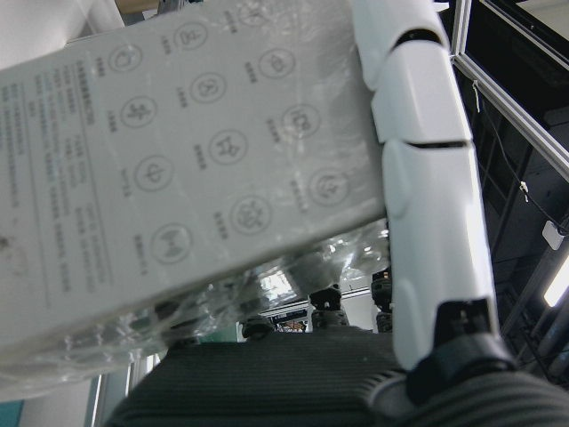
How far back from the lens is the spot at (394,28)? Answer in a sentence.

Its depth is about 105 mm.

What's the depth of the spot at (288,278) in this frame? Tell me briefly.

139 mm.

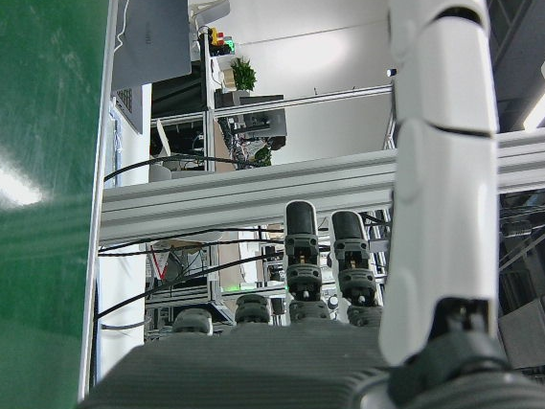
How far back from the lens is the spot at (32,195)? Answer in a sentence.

Its depth is about 262 mm.

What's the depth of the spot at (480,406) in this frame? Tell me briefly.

63 mm.

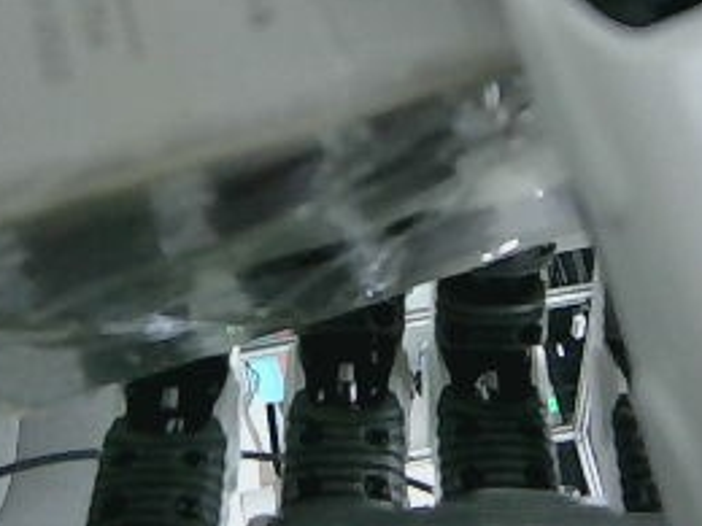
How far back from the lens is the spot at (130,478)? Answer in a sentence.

Its depth is about 182 mm.

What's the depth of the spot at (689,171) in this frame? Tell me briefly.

78 mm.

